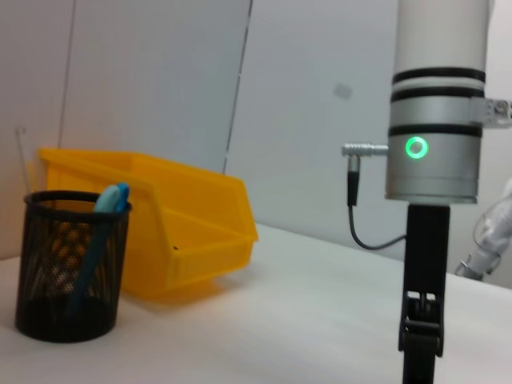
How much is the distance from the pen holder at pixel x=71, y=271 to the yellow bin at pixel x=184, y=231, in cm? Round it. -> approximately 23 centimeters
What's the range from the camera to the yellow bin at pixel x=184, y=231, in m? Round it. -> approximately 0.60 meters
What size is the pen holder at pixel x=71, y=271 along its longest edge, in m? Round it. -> approximately 0.13 meters
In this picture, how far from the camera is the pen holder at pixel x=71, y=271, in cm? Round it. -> approximately 37 centimeters
